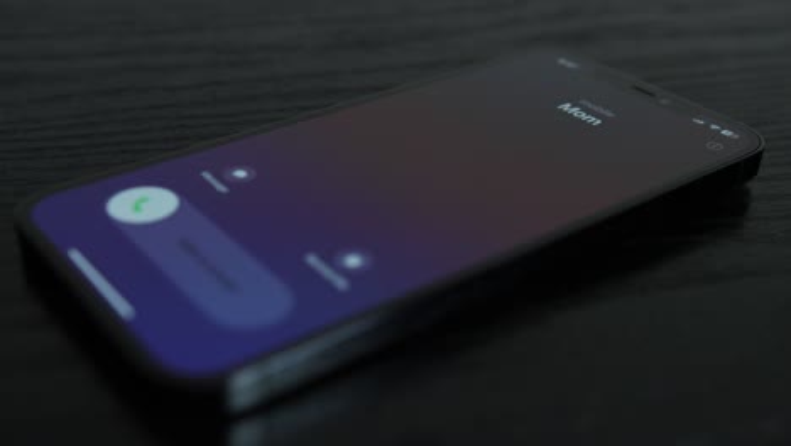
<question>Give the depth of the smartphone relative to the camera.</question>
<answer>27.7 cm</answer>
